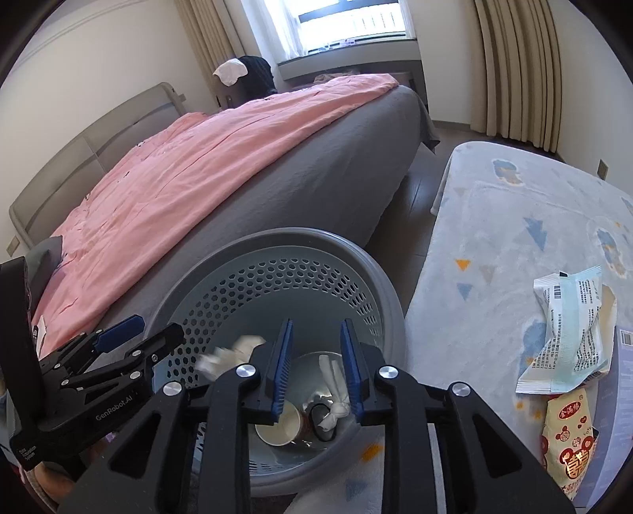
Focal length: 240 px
Q1. What's the length of the vector from the basket at pixel (x=392, y=301) to the spot at pixel (x=281, y=152)? Reply in plain English.
A1. Looks like 0.341 m.

Q2. What's the distance from my viewpoint to the spot at pixel (x=422, y=81)? Reply in plain English.
A2. Somewhere near 1.434 m.

Q3. Okay, the basket at pixel (x=392, y=301) versus the spot at pixel (x=217, y=302): which one's closer to the camera? Reply in plain English.
A3. The basket at pixel (x=392, y=301) is nearer.

Q4. depth from camera for the spot at pixel (x=362, y=351)
Reply in plain English.
A4. It's roughly 0.092 m from the lens.

Q5. The spot at pixel (x=281, y=178) closer than 0.2 m to the lens?
A5. No

